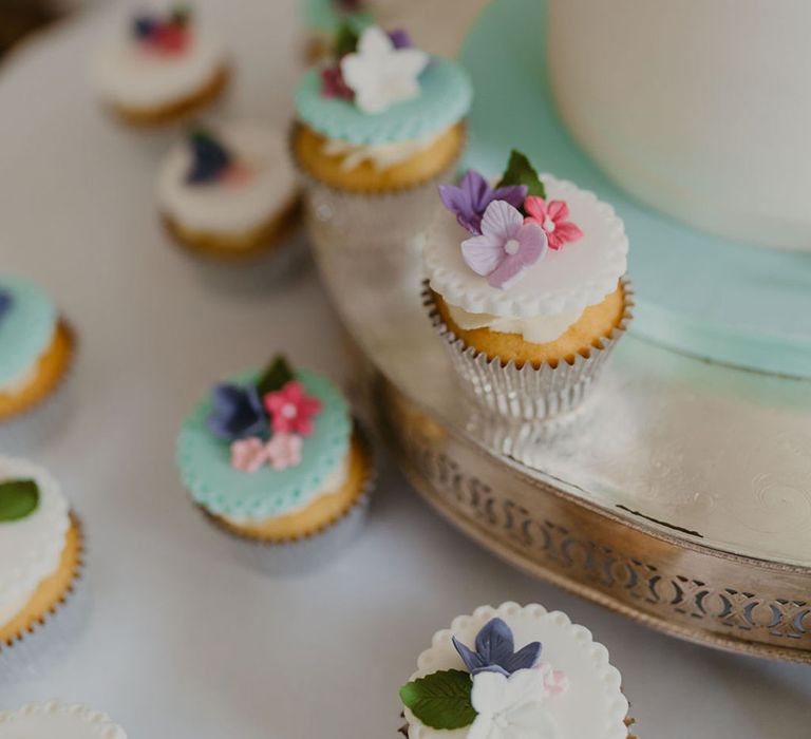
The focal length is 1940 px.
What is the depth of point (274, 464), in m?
0.682
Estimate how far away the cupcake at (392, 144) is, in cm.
71.2
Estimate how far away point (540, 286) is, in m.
0.633
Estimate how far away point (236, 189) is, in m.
0.793
